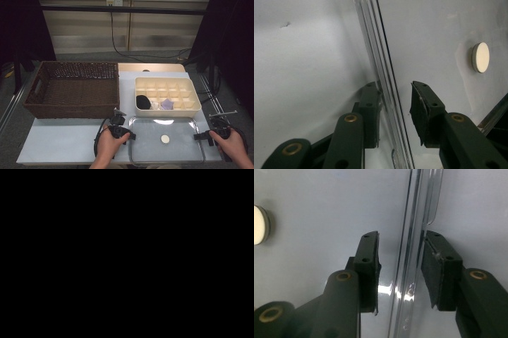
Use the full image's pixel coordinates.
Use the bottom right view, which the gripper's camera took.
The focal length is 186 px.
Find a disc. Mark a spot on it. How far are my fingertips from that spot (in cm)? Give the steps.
Where the fingertips would meet: at (399, 249), depth: about 11.2 cm
Disc: at (254, 224), depth: about 16.6 cm
Ahead = object depth - fingertip depth = 16.6 - 11.2 = 5.4 cm
Right of the fingertips: about -12.6 cm
Down from the fingertips: about -1.8 cm
Distance = sqrt(ahead^2 + right^2 + down^2) = sqrt(5.4^2 + (-12.6)^2 + (-1.8)^2) = 13.8 cm
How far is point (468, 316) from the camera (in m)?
0.065
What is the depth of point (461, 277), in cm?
7.1
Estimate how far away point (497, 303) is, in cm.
5.5
